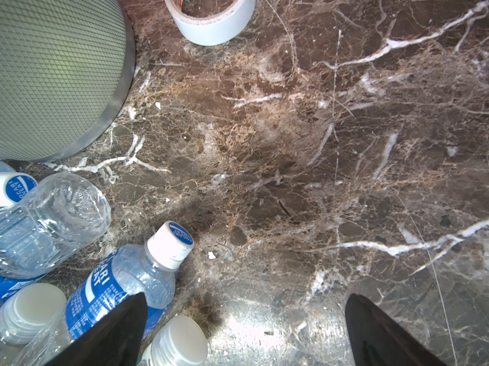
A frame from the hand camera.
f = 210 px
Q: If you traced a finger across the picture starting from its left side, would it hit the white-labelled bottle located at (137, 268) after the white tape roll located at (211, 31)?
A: no
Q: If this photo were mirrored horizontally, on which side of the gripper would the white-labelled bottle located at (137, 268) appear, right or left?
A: right
